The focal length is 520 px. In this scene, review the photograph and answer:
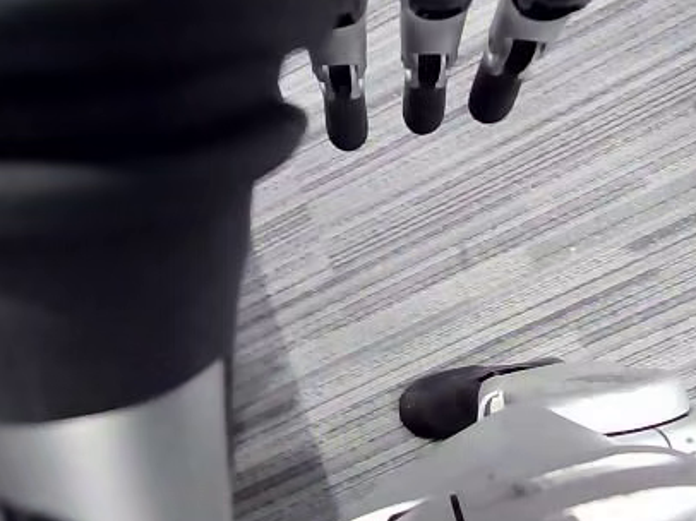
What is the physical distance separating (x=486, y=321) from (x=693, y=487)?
0.538 m

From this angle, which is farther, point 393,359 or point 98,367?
point 393,359

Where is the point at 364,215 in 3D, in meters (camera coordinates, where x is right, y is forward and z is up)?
(0.023, 0.723, 0.064)

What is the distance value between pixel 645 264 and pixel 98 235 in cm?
67.4

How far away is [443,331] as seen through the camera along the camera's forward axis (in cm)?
65.6

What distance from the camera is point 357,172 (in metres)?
0.742

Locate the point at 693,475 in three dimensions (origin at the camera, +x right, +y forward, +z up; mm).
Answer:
(81, 122, -50)

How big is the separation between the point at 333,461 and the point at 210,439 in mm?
609

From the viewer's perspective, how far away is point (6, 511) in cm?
6.9

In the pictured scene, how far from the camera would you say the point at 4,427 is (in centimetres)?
6.5

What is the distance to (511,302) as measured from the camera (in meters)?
0.644

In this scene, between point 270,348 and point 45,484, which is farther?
point 270,348

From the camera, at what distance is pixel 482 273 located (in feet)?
2.173

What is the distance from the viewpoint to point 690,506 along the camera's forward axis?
0.114 meters

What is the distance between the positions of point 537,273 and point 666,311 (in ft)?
0.481

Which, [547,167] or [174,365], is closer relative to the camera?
[174,365]

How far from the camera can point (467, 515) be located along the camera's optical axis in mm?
133

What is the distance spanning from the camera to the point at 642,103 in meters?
0.662

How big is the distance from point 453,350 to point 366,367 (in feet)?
0.370

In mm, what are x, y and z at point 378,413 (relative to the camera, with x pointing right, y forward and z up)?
(38, 652, -190)
